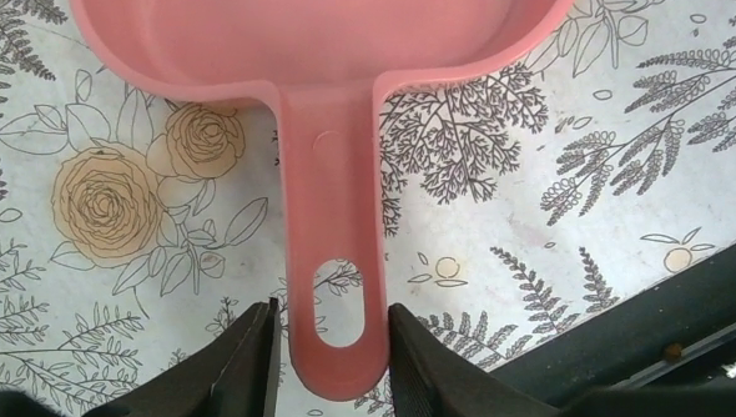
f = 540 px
Question: How far apart are the point at 363,44 and the point at 339,247 in real space, point to point in centimeters? Format: JSON
Answer: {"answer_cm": 6.8}

Question: How far apart are the point at 71,147 and the point at 90,270 in real space, point to point in centimeters? Format: JSON
Answer: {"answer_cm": 4.2}

Question: How far apart are the point at 76,4 and the point at 300,249 in real space, point to point in centimeters? Format: JSON
Answer: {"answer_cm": 9.1}

Question: Checking: how far is the point at 90,270 from my camera right now in centimeters? Format: JSON
Answer: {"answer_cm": 17.9}

